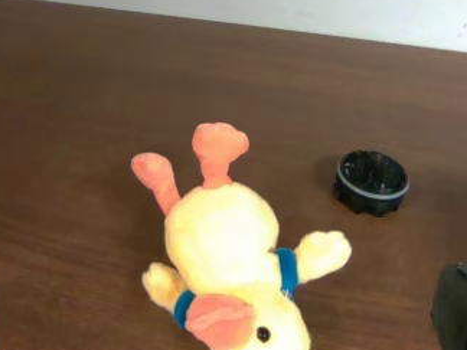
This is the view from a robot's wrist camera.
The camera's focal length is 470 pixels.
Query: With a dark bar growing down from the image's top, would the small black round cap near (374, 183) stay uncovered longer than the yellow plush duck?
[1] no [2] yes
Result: 1
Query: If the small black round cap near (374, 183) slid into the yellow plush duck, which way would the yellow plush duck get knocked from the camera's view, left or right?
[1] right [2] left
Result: 2
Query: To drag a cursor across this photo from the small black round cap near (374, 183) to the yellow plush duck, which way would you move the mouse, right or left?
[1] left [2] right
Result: 1
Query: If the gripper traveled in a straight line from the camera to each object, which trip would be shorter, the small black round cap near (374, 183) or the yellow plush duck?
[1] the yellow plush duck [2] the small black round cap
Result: 1
